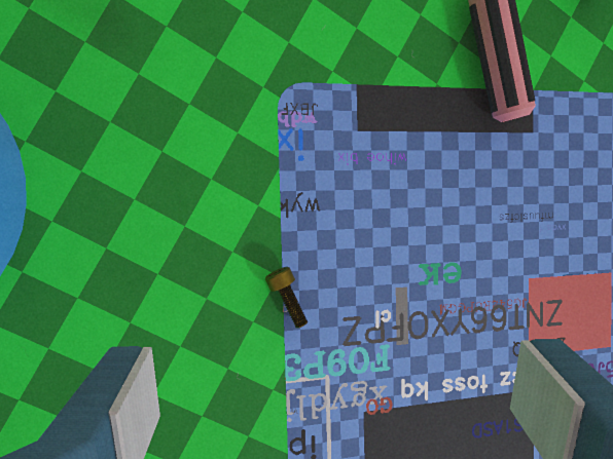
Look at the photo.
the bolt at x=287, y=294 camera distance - 19.2 centimetres.
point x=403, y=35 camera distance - 20.9 centimetres.
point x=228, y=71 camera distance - 19.1 centimetres.
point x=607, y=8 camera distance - 23.4 centimetres.
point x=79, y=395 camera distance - 8.8 centimetres.
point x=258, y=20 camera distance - 19.3 centimetres.
